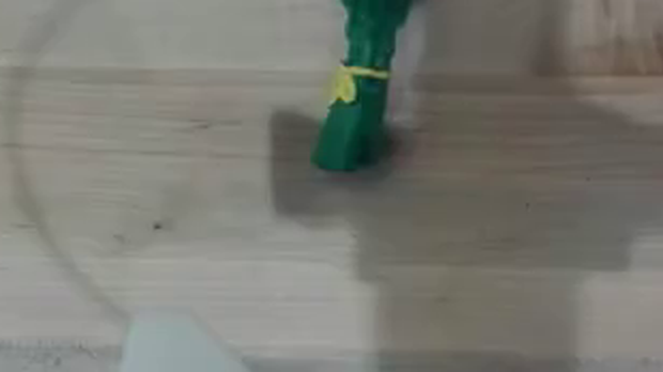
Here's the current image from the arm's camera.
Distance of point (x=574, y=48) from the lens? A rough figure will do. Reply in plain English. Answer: From the lens, point (x=574, y=48) is about 37 cm away.
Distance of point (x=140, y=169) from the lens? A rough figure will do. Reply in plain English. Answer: From the lens, point (x=140, y=169) is about 39 cm away.
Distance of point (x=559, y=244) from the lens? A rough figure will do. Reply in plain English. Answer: From the lens, point (x=559, y=244) is about 37 cm away.
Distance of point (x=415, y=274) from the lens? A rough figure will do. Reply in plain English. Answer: From the lens, point (x=415, y=274) is about 38 cm away.
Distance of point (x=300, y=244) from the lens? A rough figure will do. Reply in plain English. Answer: From the lens, point (x=300, y=244) is about 38 cm away.
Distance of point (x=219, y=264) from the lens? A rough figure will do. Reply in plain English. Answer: From the lens, point (x=219, y=264) is about 38 cm away.
